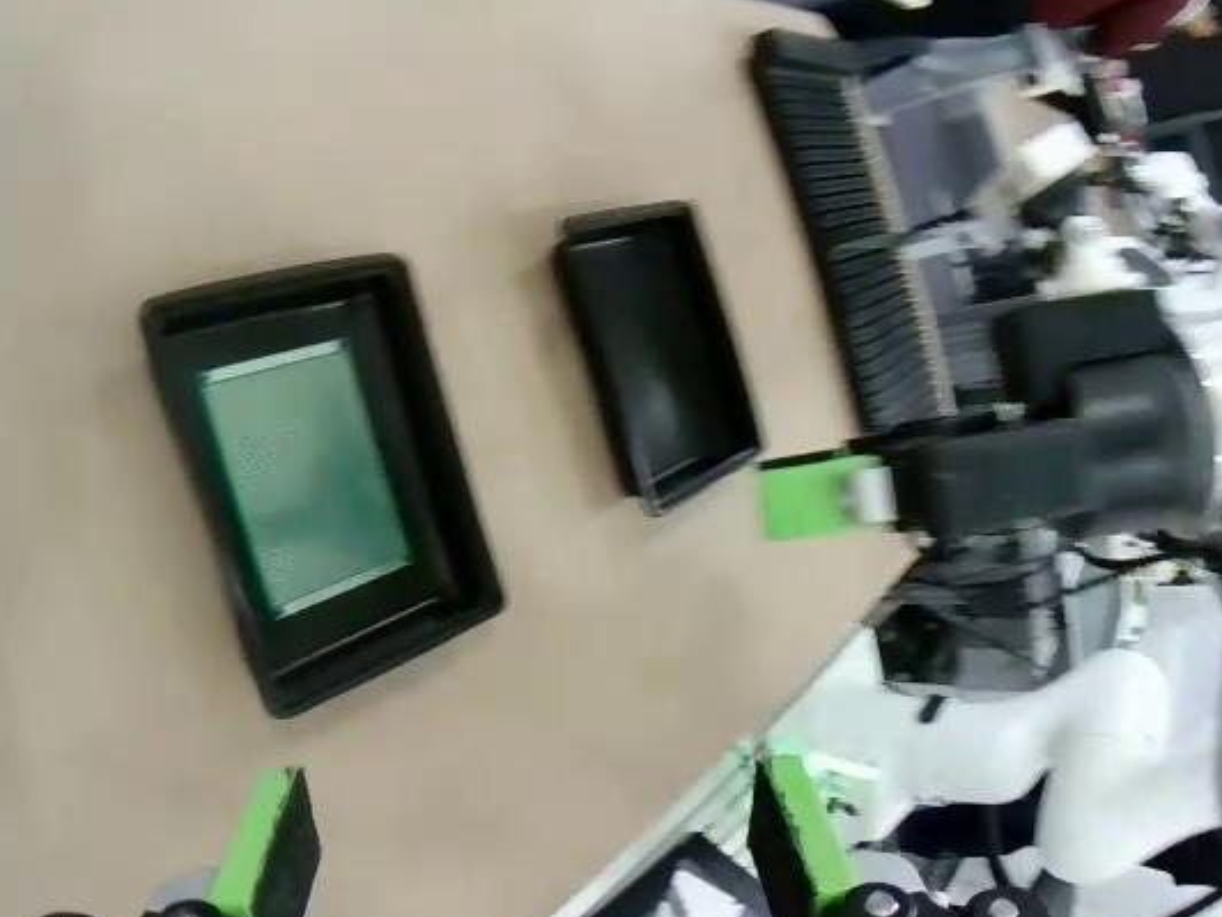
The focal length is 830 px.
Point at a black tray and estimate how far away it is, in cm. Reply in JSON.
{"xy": [637, 281], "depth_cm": 54.5}
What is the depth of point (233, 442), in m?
0.36
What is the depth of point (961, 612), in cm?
237.3
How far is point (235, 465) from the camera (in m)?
0.36
